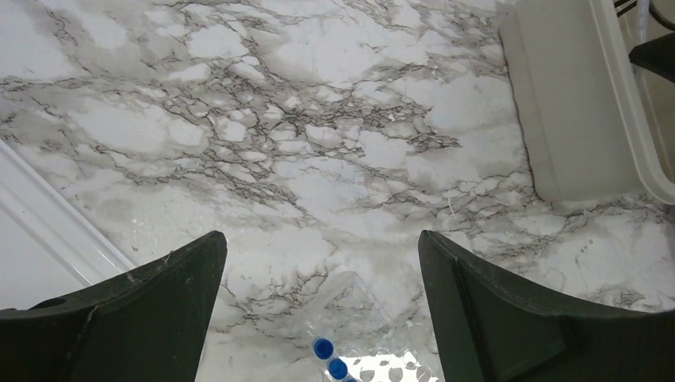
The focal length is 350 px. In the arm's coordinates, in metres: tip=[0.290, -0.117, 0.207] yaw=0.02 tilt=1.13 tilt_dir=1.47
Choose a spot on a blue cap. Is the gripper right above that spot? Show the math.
Blue cap: at (336, 365)
Going straight down, the gripper lands at: (280, 261)
Gap right in the picture ≈ 0.034 m
Gap up in the picture ≈ -0.078 m
Picture right, in the arm's axes = (cos(yaw), sin(yaw)) = (cos(0.02), sin(0.02)) = (1.000, 0.020)
Picture up, in the arm's axes = (-sin(yaw), cos(yaw)) = (-0.020, 1.000)
Move = gap right × picture right + gap up × picture up = 0.034 × (1.000, 0.020) + (-0.078) × (-0.020, 1.000) = (0.036, -0.077) m
New position = tip + move = (0.290, -0.117) + (0.036, -0.077) = (0.326, -0.194) m
Length of the move = √(0.036² + (-0.077)²) = 0.085 m
Lined up (within 0.02 m)? 0.085 ≥ 0.02, so no
